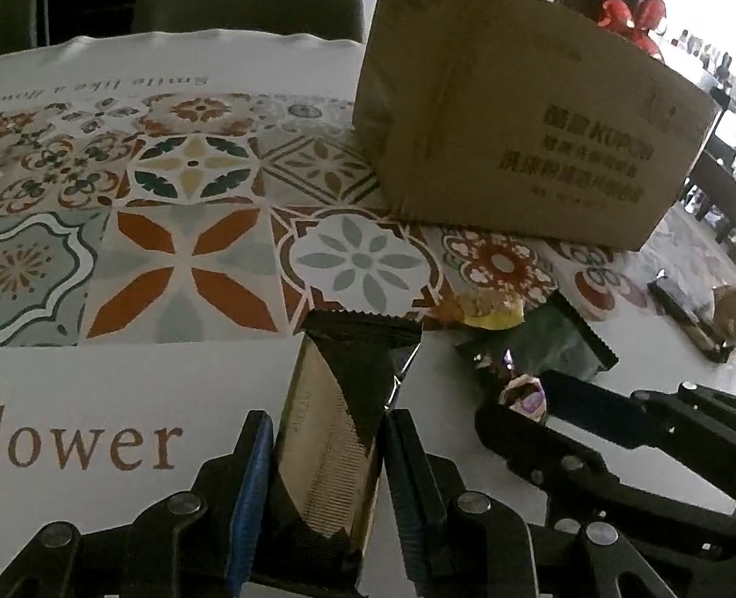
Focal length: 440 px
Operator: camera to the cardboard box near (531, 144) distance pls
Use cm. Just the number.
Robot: 23
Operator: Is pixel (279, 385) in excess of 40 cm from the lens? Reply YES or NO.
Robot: NO
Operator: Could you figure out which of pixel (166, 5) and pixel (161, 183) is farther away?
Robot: pixel (166, 5)
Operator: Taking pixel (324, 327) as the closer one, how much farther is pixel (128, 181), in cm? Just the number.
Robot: 9
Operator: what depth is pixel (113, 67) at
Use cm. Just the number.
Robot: 38
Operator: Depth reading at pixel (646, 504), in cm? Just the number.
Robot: 9
